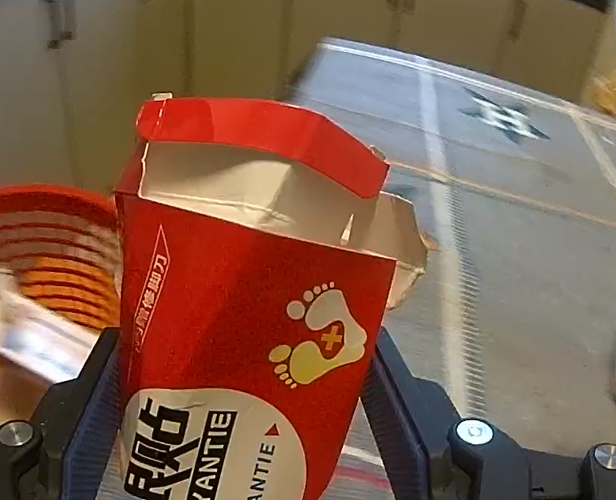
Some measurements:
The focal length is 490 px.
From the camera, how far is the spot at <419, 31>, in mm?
1446 mm
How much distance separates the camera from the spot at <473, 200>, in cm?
35.3 cm
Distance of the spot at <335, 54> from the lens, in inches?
20.9 in
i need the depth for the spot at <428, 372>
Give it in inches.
9.1 in
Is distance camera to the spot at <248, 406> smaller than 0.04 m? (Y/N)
N
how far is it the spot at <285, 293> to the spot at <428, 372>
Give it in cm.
16.5 cm
